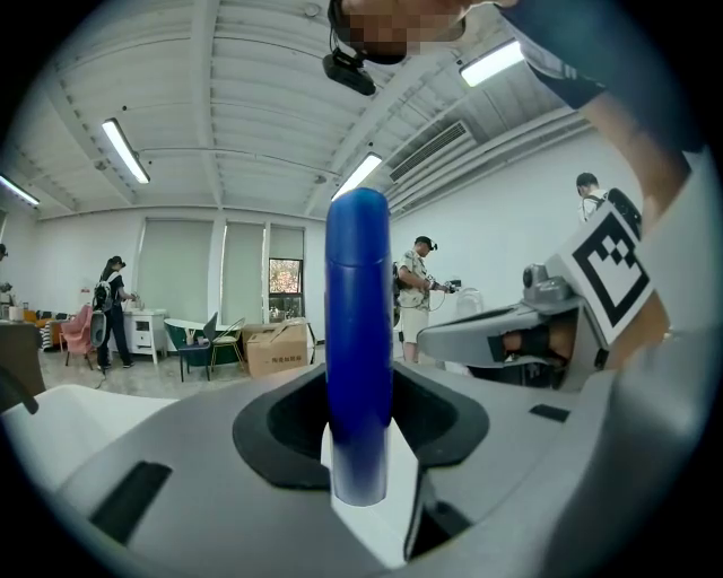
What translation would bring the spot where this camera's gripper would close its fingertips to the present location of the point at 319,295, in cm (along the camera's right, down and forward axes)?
(-90.9, 17.2, 352.9)

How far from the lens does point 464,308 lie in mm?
2027

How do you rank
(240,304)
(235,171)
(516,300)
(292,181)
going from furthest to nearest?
(240,304), (292,181), (235,171), (516,300)

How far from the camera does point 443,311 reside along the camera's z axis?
8.224 feet

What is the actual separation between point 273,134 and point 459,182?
2.626 metres

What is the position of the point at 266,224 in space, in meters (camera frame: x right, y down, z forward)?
(-1.905, -1.229, 3.080)

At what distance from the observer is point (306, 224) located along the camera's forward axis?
11.772 feet

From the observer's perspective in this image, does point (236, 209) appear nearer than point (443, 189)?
No

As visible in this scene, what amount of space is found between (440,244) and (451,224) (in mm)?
368

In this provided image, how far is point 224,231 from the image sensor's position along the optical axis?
262.1 cm

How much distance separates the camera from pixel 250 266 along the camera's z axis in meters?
2.945

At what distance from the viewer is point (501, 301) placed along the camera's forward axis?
179.7 cm

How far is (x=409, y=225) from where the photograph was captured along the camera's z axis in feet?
10.242

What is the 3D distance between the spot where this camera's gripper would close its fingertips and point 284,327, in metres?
2.162

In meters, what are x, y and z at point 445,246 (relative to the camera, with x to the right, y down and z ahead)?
(1.339, -0.603, 2.490)

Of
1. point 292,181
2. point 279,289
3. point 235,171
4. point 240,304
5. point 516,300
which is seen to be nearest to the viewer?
point 516,300

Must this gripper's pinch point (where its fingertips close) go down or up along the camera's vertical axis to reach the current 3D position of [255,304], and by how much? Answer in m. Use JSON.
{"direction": "down", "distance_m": 0.319}

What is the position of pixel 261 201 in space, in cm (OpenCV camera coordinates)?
(-188.4, -159.2, 279.4)

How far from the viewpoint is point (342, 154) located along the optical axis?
1.824 m

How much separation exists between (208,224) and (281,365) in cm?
291.1

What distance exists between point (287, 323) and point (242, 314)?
56.57 inches

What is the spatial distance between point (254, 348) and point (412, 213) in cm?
333.5

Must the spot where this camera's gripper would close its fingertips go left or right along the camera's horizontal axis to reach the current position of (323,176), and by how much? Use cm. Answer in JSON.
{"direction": "left", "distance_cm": 49.8}

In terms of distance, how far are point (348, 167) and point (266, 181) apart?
4.457 feet

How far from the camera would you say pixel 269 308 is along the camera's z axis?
316.9 cm

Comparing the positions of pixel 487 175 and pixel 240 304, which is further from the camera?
pixel 240 304

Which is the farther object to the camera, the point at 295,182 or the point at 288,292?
the point at 288,292
